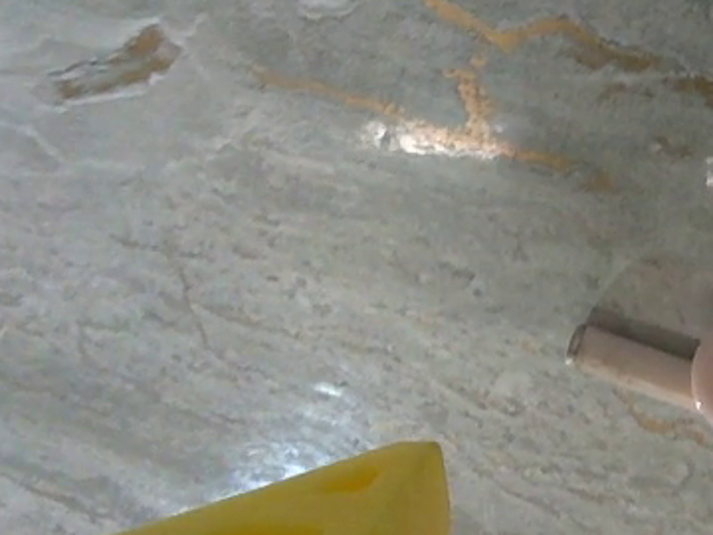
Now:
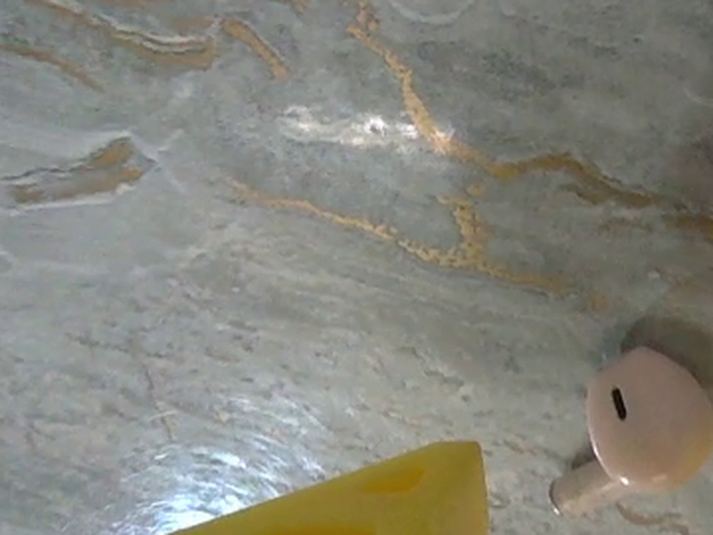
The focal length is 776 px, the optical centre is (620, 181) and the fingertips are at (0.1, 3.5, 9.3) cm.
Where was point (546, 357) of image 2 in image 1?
[553, 244]
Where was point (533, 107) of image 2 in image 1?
out of view
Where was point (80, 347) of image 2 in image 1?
[122, 249]
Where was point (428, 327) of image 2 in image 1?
[439, 215]
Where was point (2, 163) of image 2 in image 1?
[49, 58]
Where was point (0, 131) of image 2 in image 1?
[46, 25]
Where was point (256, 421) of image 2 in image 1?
[282, 323]
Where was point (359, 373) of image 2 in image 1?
[375, 268]
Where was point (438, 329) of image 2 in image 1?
[448, 217]
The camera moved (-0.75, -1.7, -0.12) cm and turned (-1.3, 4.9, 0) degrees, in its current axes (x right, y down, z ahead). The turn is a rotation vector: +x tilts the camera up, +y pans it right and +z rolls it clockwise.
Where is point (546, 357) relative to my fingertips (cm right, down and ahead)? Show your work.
Match in image 1: (553, 244)
Lens distortion: small
With the camera's turn undone = (553, 244) rotated by (1.3, -4.9, 0) degrees = (486, 227)
Shift in y = 227 - 357 = -130 px
Pixels from centre = 227 - 181 = 46 px
Depth = (focal length * move down - pixels from centre * move ahead) / shift = (776 * (-1.7) - 46 * (-0.12)) / (-130) = (-1319.2 - (-5.52)) / (-130) = -1313.68 / (-130) = 10.1 cm
Right of the camera = (x - centre x) * depth / focal length = (546 - 620) * 10.1 / 776 = -1.0 cm
Down from the camera = (y - centre y) * depth / focal length = (357 - 181) * 10.1 / 776 = 2.3 cm
Offset = (right, down, depth) - fingertips = (-1.0, 2.3, 10.1) - (0.1, 3.5, 9.3) = (-1.1, -1.2, 0.8) cm
Between the fingers? maybe
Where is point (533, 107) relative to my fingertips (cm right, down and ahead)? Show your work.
Match in image 1: out of view, so can't triangulate
Depth ~ 8.2 cm
Right of the camera = (x - centre x) * depth / focal length = (533 - 620) * 8.2 / 776 = -0.9 cm
Down from the camera = (y - centre y) * depth / focal length = (107 - 181) * 8.2 / 776 = -0.8 cm
Offset = (right, down, depth) - fingertips = (-0.9, -0.8, 8.2) - (0.1, 3.5, 9.3) = (-1.0, -4.3, -1.1) cm
Between the fingers? no
